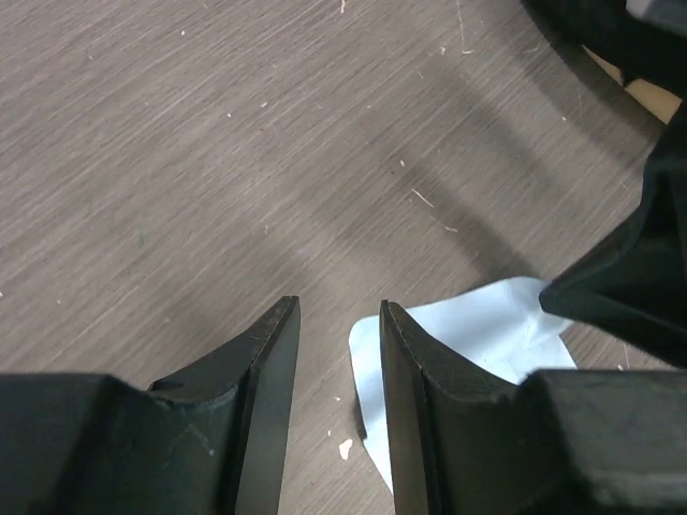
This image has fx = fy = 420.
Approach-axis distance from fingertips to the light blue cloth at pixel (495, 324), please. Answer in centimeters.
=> 4.8 cm
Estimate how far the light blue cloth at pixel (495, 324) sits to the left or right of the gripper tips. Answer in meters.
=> right: 0.093 m
